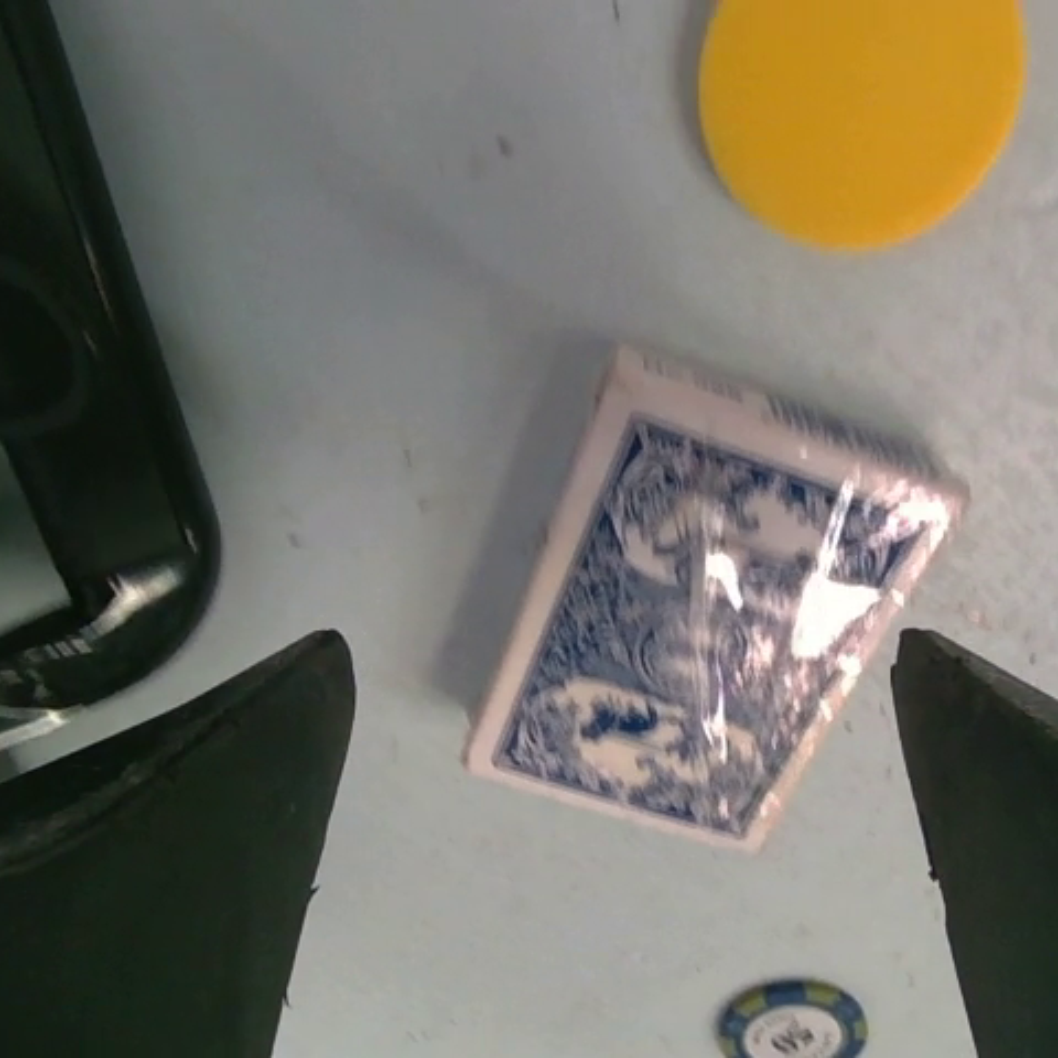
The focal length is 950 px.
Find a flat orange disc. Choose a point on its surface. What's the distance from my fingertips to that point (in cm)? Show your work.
Where the fingertips would meet: at (621, 645), depth ≈ 14.9 cm
Flat orange disc: at (860, 111), depth ≈ 14.9 cm
Ahead = object depth - fingertip depth = 14.9 - 14.9 = 0.0 cm
Right of the fingertips ≈ 3.8 cm
Down from the fingertips ≈ -8.4 cm
Distance = √(ahead² + right² + down²) = √(0.0² + 3.8² + (-8.4)²) = 9.2 cm
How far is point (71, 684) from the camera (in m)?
0.168
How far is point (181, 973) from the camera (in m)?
0.092
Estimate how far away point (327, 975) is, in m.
0.248
